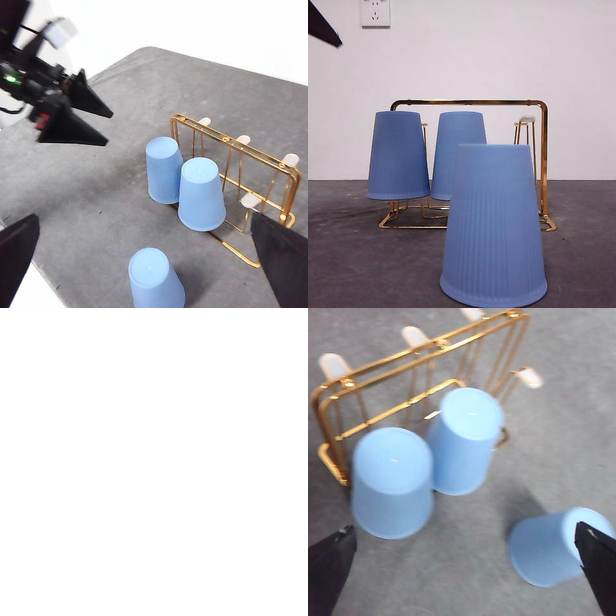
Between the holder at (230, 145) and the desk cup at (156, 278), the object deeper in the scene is the holder.
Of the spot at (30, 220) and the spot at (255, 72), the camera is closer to the spot at (30, 220).
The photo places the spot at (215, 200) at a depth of 45.7 cm.
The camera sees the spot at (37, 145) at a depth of 78.8 cm.
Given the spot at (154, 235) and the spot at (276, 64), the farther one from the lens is the spot at (276, 64).
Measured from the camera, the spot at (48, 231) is 58.4 cm away.
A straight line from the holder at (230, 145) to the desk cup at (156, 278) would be 22.2 cm long.
